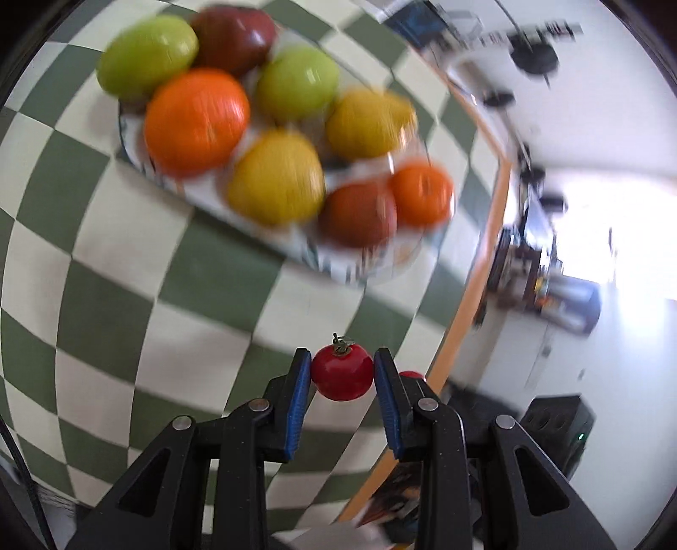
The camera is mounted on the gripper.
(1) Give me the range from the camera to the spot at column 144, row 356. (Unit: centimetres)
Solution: Somewhere near 14 cm.
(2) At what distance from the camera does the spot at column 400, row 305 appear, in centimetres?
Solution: Around 26 cm.
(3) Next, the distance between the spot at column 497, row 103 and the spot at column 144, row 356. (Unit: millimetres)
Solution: Estimated: 2337 mm.
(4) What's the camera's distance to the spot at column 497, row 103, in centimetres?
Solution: Close to 135 cm.
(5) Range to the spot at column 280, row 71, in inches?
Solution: Its depth is about 4 in.
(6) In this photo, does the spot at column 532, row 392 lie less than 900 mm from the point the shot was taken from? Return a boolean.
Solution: False
